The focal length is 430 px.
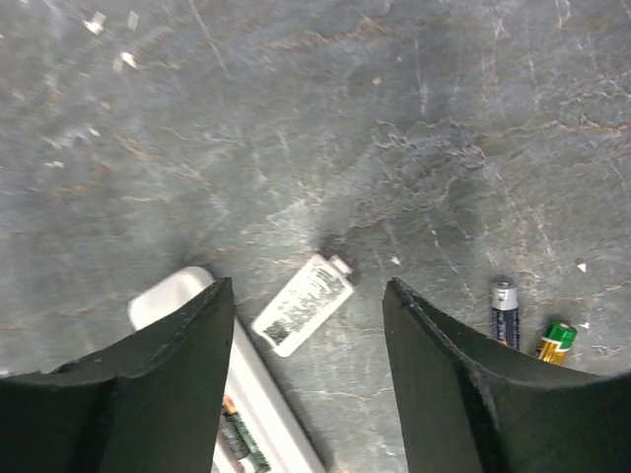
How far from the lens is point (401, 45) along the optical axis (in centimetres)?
16.9

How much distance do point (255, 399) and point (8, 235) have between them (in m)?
0.181

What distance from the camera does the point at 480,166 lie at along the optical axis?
0.169m

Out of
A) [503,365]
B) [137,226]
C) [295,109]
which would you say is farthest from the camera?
[137,226]

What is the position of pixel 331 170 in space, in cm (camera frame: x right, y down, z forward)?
(0.7, -2.9, 18.6)

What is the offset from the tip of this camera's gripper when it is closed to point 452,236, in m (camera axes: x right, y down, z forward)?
(0.059, -0.017, 0.028)

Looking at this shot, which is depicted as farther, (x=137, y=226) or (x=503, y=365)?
(x=137, y=226)

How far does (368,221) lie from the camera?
18.6 centimetres

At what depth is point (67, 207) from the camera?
0.234 m

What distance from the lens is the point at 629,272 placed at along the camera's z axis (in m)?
0.160

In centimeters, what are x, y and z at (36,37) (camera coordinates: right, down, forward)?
(-14.4, -10.3, 21.8)

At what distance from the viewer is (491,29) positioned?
0.158 m

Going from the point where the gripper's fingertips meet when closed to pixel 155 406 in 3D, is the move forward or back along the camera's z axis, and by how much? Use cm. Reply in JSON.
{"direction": "back", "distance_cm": 7.6}

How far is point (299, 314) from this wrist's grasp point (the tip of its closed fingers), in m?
0.056

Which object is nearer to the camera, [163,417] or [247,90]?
[163,417]

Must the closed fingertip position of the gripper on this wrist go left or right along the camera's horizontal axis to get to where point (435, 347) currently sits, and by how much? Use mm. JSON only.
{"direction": "right", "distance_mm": 27}

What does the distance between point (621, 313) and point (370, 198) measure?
0.107 m

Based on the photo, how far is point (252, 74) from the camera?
189 mm

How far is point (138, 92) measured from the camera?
20.7 cm

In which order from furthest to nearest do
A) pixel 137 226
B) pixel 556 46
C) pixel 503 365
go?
pixel 137 226, pixel 556 46, pixel 503 365

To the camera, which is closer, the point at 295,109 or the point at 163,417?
the point at 163,417

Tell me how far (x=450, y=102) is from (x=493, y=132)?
0.020m

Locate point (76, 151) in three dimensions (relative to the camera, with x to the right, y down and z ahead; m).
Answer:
(-0.127, -0.045, 0.225)

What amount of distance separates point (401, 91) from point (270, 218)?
8.0 centimetres

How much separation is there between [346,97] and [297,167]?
37 mm

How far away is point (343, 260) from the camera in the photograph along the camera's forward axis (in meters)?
0.193

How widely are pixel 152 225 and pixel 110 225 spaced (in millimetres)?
27
